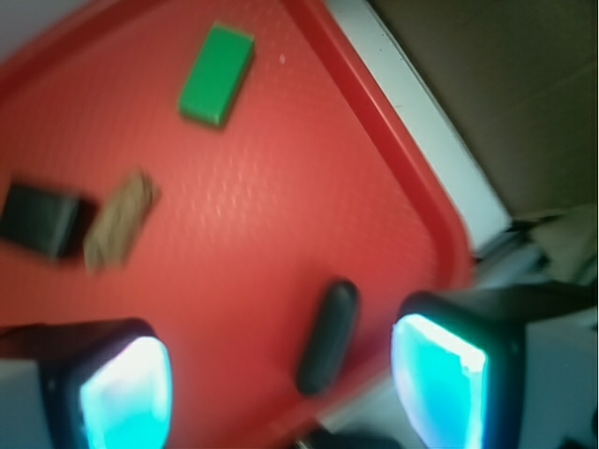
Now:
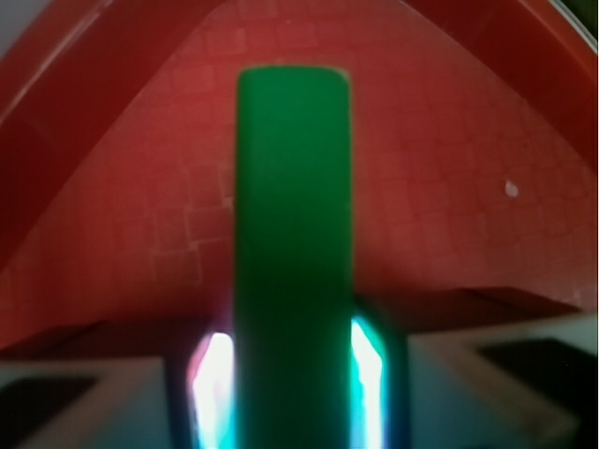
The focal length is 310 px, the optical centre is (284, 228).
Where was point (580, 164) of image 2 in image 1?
[318, 64]
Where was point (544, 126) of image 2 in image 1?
[306, 48]
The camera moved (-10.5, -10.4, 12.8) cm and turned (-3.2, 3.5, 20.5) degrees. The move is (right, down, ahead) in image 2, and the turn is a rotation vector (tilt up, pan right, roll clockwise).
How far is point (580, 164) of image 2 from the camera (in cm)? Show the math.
Same point in image 1: (318, 64)
Lens distortion: too large to triangulate
Depth by eye ≈ 6.9 cm
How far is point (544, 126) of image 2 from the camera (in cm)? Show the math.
Same point in image 1: (306, 48)
Lens distortion: too large to triangulate
Depth by eye ≈ 6.8 cm
